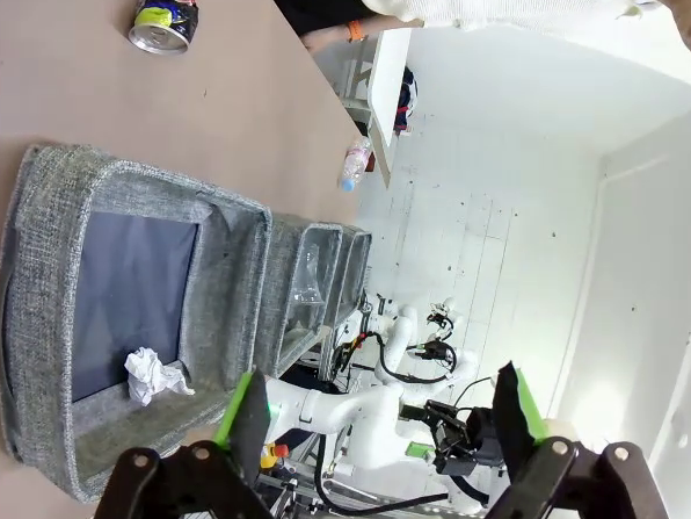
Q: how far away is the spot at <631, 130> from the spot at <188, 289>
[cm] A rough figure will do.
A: about 348cm
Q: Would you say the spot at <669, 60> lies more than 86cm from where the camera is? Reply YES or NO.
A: YES
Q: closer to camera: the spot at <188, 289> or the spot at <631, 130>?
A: the spot at <188, 289>
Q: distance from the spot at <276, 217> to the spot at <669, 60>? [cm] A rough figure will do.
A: about 213cm
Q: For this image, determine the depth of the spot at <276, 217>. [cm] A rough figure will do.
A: about 57cm
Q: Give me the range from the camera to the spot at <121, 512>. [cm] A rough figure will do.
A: about 7cm
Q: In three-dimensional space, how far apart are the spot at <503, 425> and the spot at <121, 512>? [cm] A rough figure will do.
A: about 11cm
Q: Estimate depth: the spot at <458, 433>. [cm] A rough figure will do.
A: about 60cm
